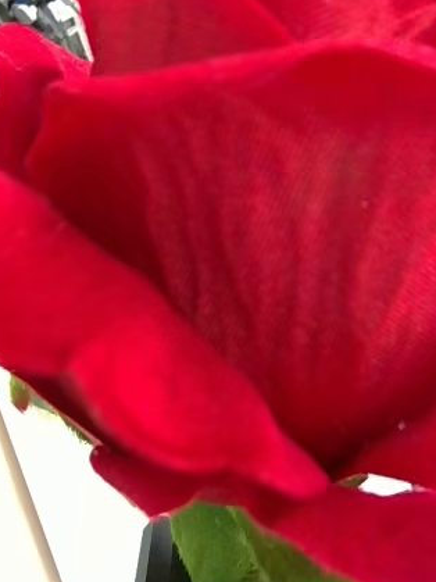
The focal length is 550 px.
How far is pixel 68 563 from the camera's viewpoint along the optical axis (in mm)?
567

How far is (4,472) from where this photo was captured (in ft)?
1.825

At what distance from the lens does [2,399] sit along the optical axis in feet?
1.864

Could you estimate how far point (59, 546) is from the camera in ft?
1.831

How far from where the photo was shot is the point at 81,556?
61.3 cm

